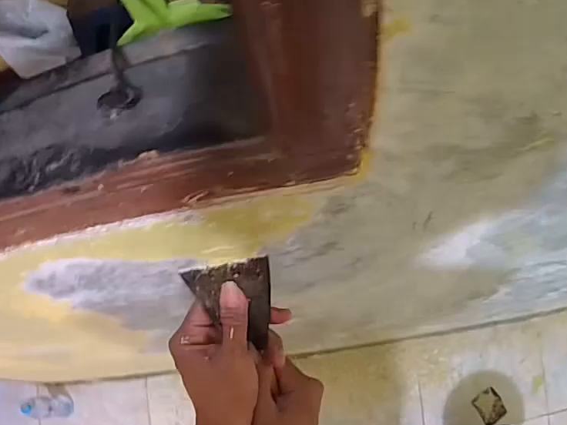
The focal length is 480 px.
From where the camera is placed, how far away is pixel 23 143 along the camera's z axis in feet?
0.765

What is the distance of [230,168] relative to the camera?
0.756 feet

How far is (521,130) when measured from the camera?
8.51 inches

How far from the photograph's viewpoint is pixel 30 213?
232mm

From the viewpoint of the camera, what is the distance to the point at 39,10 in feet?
4.477

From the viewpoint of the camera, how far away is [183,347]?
1.185ft

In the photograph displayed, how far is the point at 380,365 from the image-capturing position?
123.7 centimetres

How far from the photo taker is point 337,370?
1.255 meters

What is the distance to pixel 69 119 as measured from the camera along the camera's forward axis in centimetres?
23.6
